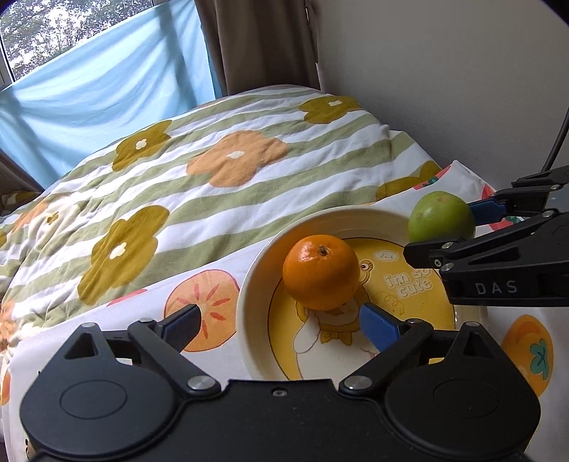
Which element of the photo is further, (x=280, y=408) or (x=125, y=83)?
(x=125, y=83)

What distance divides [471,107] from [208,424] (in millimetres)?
879

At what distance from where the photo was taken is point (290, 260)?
20.2 cm

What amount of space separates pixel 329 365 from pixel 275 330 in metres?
0.052

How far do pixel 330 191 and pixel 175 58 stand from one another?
115.7cm

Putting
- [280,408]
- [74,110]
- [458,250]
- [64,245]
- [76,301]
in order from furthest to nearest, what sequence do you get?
[74,110] → [64,245] → [76,301] → [458,250] → [280,408]

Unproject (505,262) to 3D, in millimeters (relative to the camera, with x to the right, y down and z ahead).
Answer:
(88, 6, 76)

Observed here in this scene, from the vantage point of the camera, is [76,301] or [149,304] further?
[76,301]

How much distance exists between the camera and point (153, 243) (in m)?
0.535

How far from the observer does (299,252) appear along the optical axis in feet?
0.649

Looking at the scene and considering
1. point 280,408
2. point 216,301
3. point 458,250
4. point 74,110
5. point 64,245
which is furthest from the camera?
point 74,110

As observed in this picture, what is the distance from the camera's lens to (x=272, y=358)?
0.189 meters

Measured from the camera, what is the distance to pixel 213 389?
0.059 metres

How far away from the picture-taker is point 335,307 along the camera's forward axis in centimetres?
20.2

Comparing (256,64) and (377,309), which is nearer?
(377,309)

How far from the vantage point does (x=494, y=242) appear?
0.096 m

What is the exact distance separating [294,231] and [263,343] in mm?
101

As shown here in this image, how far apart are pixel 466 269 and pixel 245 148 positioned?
2.422 feet

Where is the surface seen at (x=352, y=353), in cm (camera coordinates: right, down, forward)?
(5.6, 8.3, 18.9)

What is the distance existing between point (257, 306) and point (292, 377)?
0.063 m

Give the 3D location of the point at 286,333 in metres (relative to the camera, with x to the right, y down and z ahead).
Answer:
(0.006, 0.070, 0.207)

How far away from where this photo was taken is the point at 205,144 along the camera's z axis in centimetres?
79.4

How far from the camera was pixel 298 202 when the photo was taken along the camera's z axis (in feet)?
1.868
